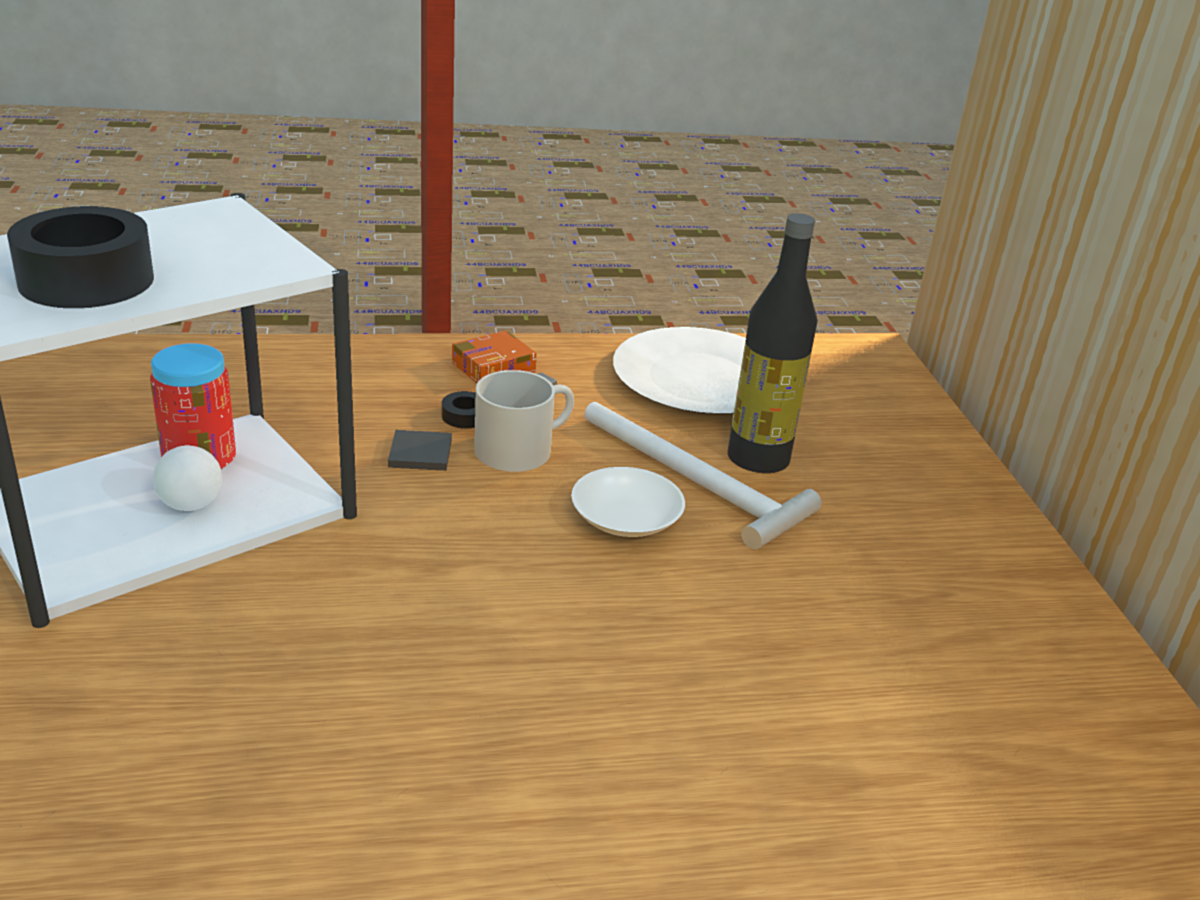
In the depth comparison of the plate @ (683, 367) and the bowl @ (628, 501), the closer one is the bowl.
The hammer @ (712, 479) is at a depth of 4.4 ft.
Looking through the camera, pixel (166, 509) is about 4.0 ft away.
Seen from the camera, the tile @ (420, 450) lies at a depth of 4.4 ft.
